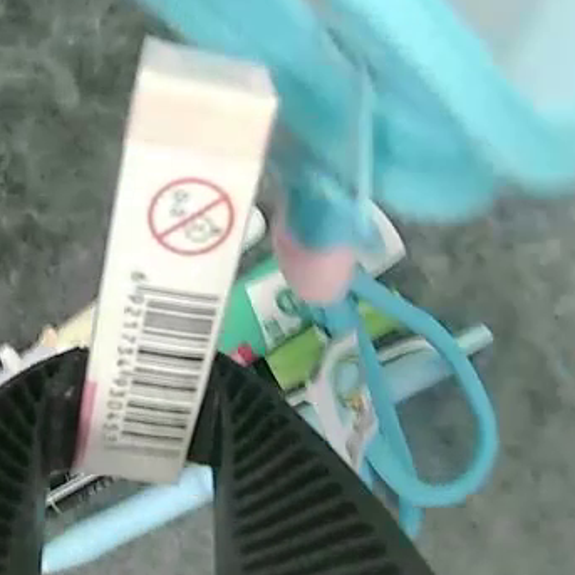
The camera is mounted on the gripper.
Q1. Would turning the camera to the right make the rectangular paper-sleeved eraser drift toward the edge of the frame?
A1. yes

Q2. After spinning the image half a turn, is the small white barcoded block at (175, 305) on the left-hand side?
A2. no

